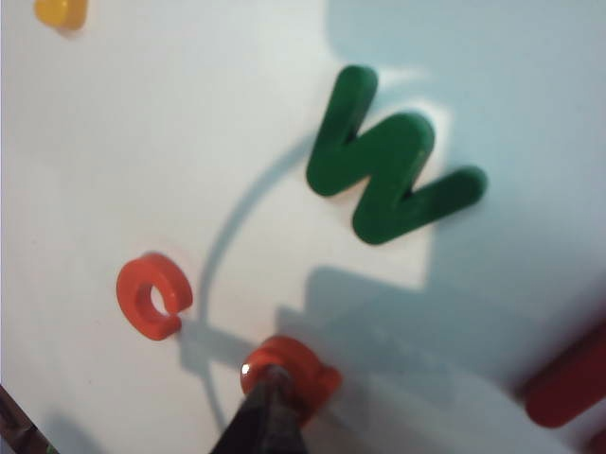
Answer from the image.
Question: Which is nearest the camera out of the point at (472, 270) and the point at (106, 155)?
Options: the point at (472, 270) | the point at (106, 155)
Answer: the point at (472, 270)

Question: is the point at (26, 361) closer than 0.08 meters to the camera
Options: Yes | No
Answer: No

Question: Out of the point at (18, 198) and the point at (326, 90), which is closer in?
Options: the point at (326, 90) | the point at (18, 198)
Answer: the point at (326, 90)

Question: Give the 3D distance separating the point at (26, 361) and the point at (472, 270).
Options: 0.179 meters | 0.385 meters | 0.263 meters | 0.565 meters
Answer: 0.179 meters

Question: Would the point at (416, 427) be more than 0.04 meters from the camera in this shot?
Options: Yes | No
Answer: Yes

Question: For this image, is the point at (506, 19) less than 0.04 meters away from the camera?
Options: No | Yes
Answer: No

